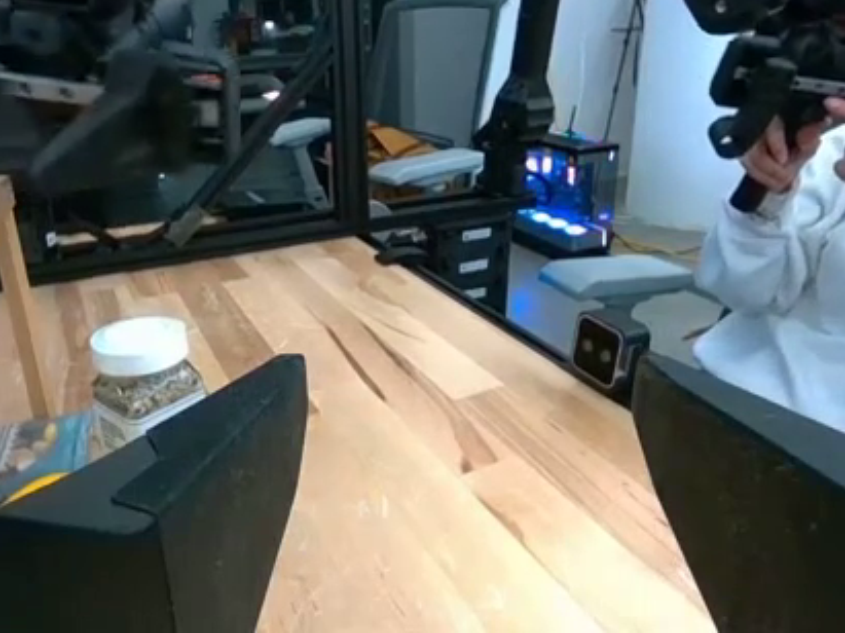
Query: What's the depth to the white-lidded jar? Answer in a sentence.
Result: The distance between the lens and the white-lidded jar is 316 mm.
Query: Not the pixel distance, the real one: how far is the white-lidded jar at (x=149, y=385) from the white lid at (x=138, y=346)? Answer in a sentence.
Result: The distance separating the white-lidded jar at (x=149, y=385) and the white lid at (x=138, y=346) is roughly 19 mm.
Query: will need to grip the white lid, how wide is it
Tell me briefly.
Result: The white lid is approximately 43 mm in width.
